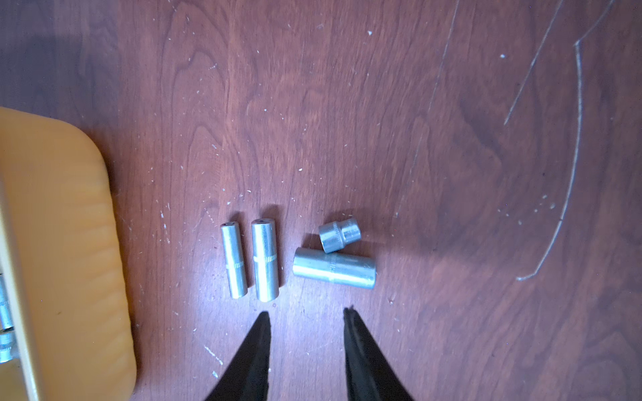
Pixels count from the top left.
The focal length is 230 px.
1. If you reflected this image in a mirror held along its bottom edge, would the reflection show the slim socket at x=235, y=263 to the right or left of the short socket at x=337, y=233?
Left.
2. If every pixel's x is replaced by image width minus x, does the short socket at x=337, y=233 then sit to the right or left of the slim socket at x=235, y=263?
Left.
